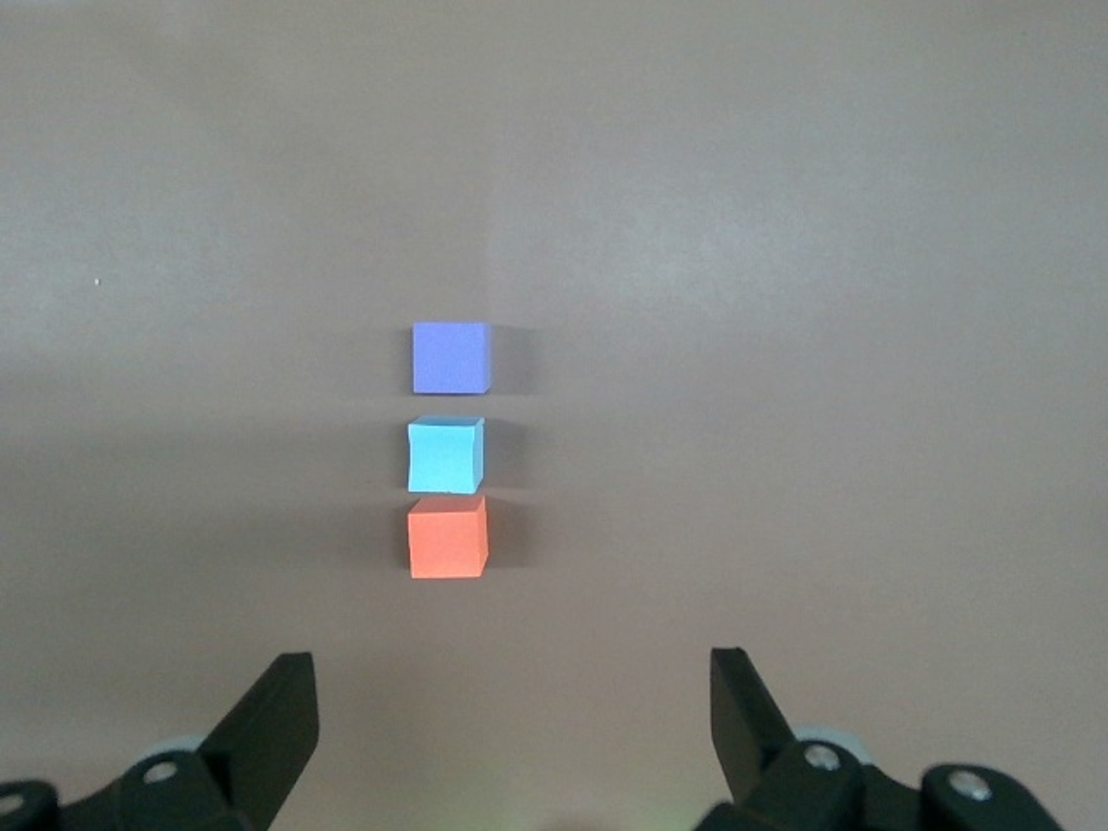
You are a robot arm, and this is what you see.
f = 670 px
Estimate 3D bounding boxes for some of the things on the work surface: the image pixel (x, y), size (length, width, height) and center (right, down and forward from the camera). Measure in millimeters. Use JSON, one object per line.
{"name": "orange cube", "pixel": [447, 534], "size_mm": [68, 68, 60], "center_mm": [-93, 107, 622]}

